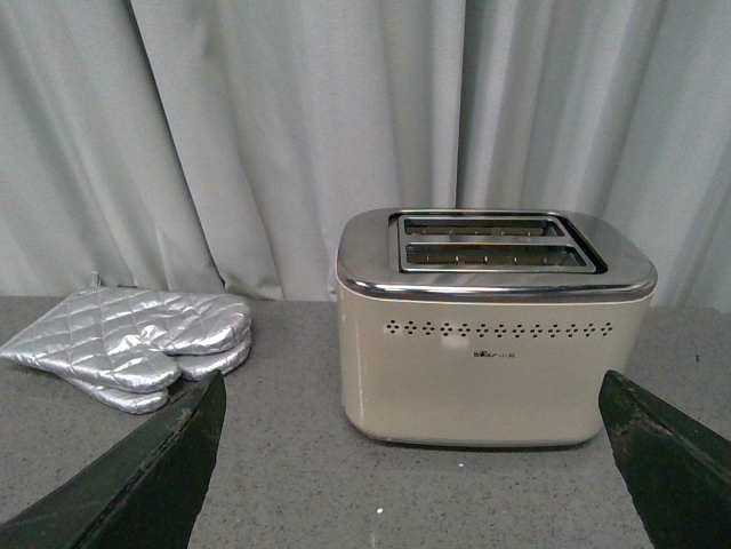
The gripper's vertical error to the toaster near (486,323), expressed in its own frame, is 12 cm down.
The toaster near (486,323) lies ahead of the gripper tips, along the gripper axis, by 20 cm.
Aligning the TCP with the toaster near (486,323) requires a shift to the right.
